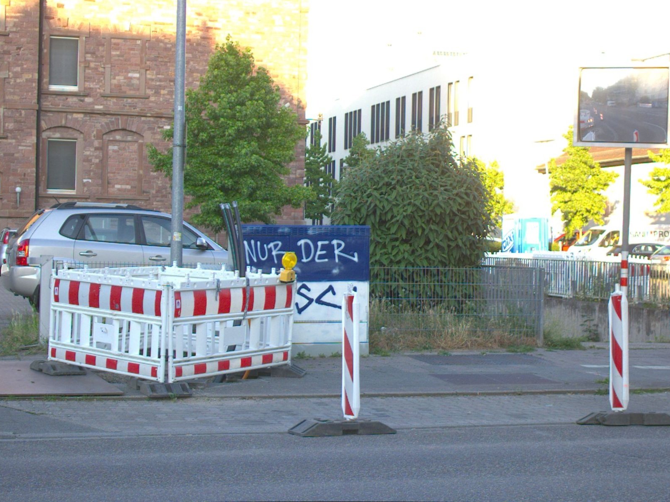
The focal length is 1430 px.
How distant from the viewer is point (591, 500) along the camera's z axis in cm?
838

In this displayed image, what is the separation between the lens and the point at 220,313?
1448cm

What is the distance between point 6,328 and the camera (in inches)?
736

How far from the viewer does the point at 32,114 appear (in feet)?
172

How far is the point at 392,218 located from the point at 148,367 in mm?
6953

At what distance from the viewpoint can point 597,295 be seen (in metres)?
32.2

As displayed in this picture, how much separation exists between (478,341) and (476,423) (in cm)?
620

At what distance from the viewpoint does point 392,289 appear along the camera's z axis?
66.9ft

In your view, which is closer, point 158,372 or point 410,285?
point 158,372

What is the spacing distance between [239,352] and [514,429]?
3.67 meters

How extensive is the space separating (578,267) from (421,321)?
15.0 m

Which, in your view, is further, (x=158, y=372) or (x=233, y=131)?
(x=233, y=131)

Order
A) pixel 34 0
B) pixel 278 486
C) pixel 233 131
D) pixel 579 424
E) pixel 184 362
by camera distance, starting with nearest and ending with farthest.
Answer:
pixel 278 486
pixel 579 424
pixel 184 362
pixel 233 131
pixel 34 0

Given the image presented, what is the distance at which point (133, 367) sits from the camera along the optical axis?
14413 mm

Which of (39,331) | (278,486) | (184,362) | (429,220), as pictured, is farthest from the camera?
(429,220)

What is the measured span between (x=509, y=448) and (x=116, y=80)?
44.7m

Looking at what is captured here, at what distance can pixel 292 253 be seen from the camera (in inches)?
692

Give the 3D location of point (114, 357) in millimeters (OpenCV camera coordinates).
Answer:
(-2262, 1089, 14696)

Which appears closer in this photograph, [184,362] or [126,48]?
[184,362]

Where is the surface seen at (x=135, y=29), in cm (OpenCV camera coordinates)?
(-749, -830, 5387)

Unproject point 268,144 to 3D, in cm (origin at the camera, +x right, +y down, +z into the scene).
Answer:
(-216, -344, 4663)

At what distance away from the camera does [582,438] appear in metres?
11.5

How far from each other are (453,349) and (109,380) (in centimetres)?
544
